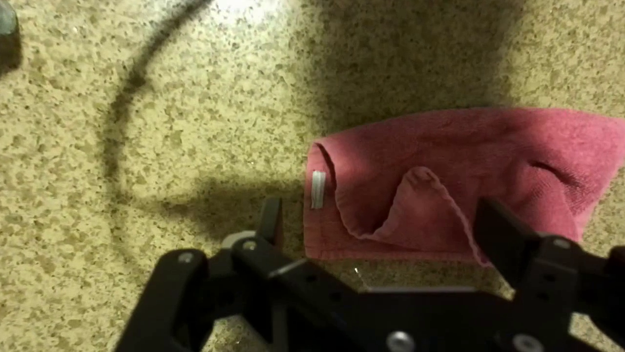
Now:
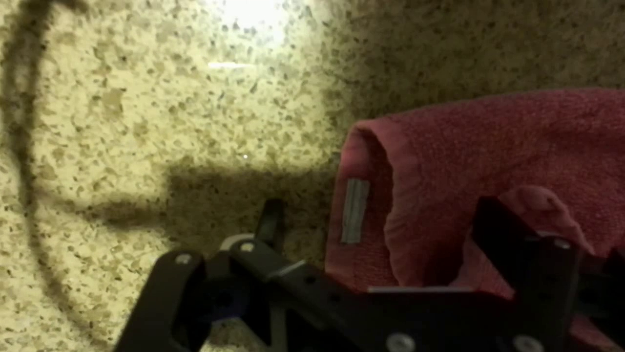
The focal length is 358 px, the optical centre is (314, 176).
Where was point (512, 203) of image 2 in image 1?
[405, 178]
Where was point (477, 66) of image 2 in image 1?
[382, 101]
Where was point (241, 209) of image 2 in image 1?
[252, 193]
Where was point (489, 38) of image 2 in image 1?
[387, 84]
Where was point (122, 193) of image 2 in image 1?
[183, 189]
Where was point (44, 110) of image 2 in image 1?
[138, 145]
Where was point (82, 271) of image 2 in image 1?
[162, 235]
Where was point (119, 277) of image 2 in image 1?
[183, 238]
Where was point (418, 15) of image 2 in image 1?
[345, 75]
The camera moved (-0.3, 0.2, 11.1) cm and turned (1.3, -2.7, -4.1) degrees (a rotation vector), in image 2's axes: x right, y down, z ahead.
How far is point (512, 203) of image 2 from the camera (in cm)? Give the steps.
In image 1: (405, 178)
Lens distortion: small
Without the rotation = (405, 178) rotated by (-1.3, 2.7, 4.1) degrees = (423, 193)
Shift in x = 423 − 512 = -89 px
Pixels from centre = 423 − 314 = 109 px
Depth = (focal length × move right − pixels from centre × move ahead) / shift = (358 × (-0.3) − 109 × 11.1) / (-89) = (-107.4 − 1209.9) / (-89) = -1317.3 / (-89) = 14.8 cm
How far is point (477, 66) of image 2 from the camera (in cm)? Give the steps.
In image 1: (382, 101)
Lens distortion: small
Without the rotation = (382, 101) rotated by (-1.3, 2.7, 4.1) degrees = (404, 114)
Shift in x = 404 − 477 = -73 px
Pixels from centre = 404 − 314 = 90 px
Depth = (focal length × move right − pixels from centre × move ahead) / shift = (358 × (-0.3) − 90 × 11.1) / (-73) = (-107.4 − 999) / (-73) = -1106.4 / (-73) = 15.2 cm
